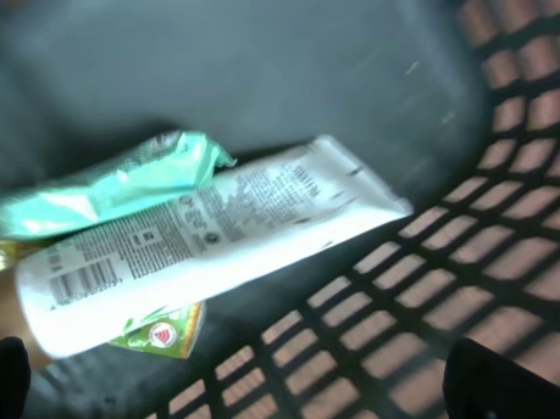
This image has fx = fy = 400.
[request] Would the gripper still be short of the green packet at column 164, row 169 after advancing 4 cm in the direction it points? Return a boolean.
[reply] true
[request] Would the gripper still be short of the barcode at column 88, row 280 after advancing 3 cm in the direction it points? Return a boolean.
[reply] true
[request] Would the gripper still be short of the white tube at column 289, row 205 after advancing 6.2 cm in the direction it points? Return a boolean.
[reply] true
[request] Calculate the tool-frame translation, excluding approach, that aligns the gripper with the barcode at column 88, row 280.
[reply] You'd move 5.9 cm to the left and 2.4 cm down.
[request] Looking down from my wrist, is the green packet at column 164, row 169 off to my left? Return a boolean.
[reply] true
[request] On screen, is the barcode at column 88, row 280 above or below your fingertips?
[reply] The barcode at column 88, row 280 appears above the fingertips in the shot.
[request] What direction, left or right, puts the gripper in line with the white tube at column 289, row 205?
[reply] For the white tube at column 289, row 205, it's right.
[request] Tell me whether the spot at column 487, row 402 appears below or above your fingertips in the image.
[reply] In the image, the spot at column 487, row 402 is below the fingertips.
